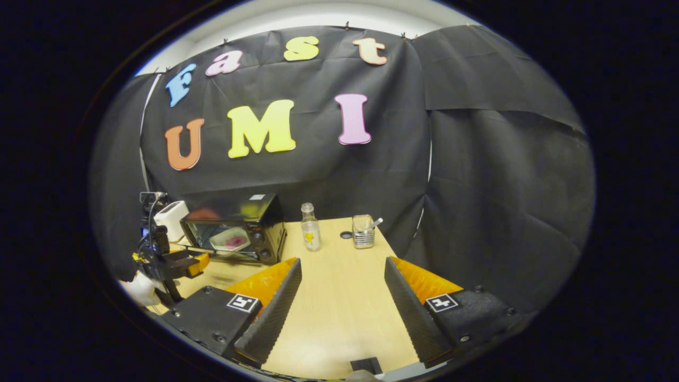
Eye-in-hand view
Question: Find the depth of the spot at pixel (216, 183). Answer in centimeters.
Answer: 69.0 cm.

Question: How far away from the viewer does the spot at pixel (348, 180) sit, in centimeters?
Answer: 81.4 cm.

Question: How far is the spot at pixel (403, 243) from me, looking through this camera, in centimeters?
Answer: 102.1 cm.

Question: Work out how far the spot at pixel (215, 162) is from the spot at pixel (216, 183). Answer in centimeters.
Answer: 12.4 cm.

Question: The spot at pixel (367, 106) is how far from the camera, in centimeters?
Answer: 70.2 cm.

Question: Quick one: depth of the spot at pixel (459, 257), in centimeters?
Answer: 66.2 cm.

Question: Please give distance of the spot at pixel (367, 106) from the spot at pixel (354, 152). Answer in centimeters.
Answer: 27.2 cm.

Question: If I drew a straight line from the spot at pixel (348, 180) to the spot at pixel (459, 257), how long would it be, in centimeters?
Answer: 75.1 cm.

